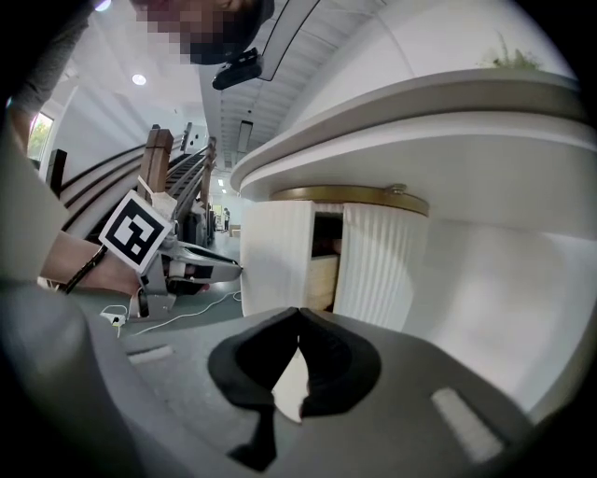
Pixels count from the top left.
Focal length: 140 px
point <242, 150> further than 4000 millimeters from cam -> nope
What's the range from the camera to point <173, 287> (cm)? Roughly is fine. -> around 17 centimeters
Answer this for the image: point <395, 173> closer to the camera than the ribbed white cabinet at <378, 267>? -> yep
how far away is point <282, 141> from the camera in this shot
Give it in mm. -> around 114 millimeters
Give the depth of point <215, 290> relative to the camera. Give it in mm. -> around 1198 millimeters
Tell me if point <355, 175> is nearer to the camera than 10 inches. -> yep
